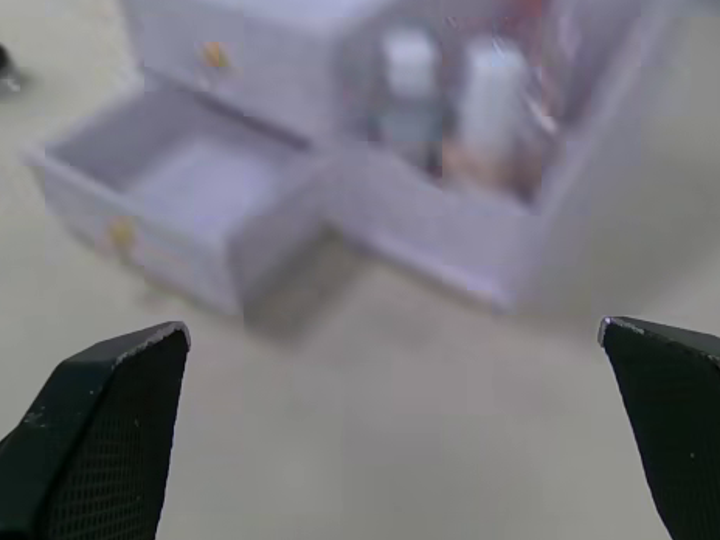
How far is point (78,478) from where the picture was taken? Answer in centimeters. Roughly 6.1cm from the viewpoint.
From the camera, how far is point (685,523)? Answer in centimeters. I'd estimate 8.1cm.
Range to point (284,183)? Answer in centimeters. About 32.0cm from the camera.
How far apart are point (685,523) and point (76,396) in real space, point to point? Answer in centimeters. Roughly 7.8cm in a straight line.
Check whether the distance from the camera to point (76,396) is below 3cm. no
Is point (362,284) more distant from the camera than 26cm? yes
